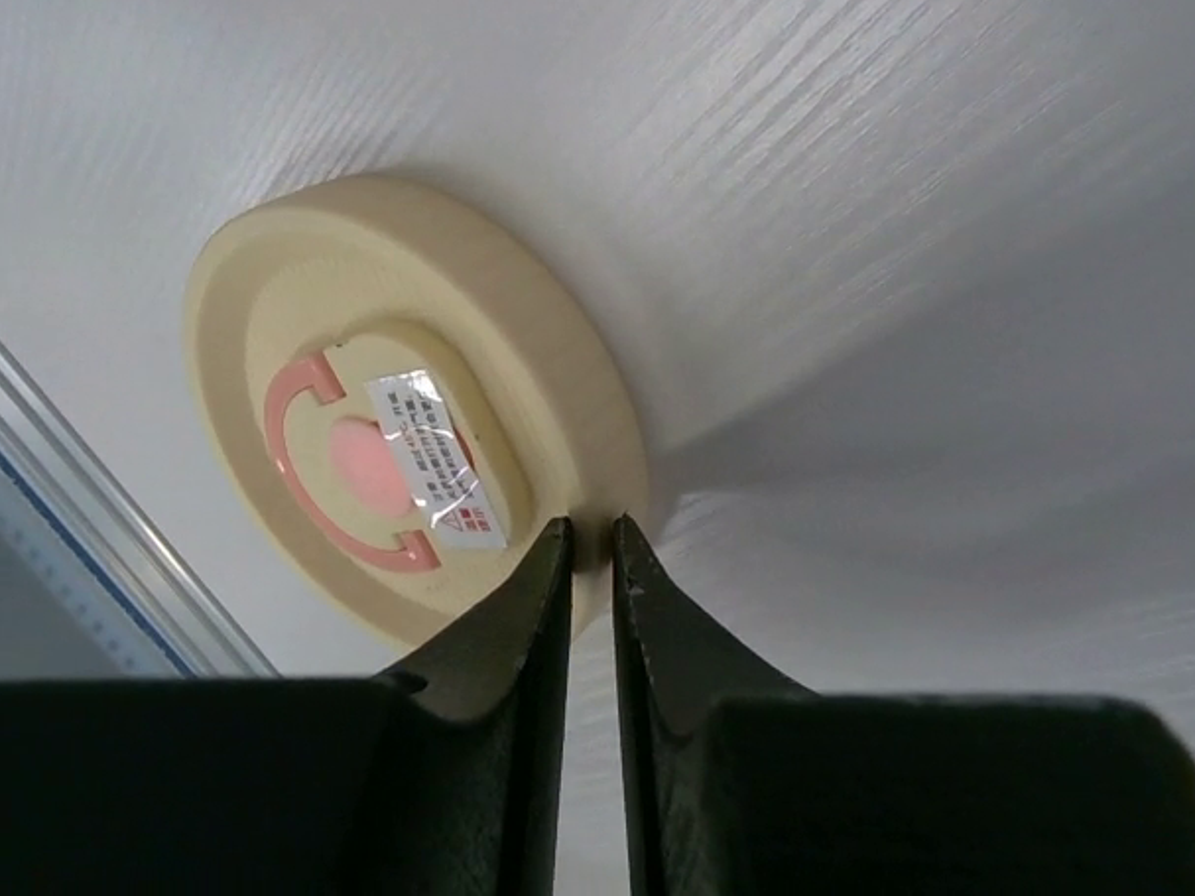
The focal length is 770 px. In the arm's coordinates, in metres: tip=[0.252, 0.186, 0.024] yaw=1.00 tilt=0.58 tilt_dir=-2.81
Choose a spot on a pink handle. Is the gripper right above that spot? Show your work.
Pink handle: at (302, 375)
Where the gripper would land: (590, 534)
Offset right in the image ≈ -0.067 m
Offset up in the image ≈ 0.020 m
Image right, in the arm's axes = (cos(yaw), sin(yaw)) = (cos(1.00), sin(1.00)) = (0.540, 0.841)
Image up, in the arm's axes = (-sin(yaw), cos(yaw)) = (-0.841, 0.540)
Move = offset right × image right + offset up × image up = -0.067 × (0.540, 0.841) + 0.020 × (-0.841, 0.540) = (-0.053, -0.046) m
New position = tip + move = (0.252, 0.186) + (-0.053, -0.046) = (0.199, 0.140) m
Distance to move = √((-0.053)² + (-0.046)²) = 0.070 m
Lined up (within 0.02 m)? 0.070 ≥ 0.02, so no
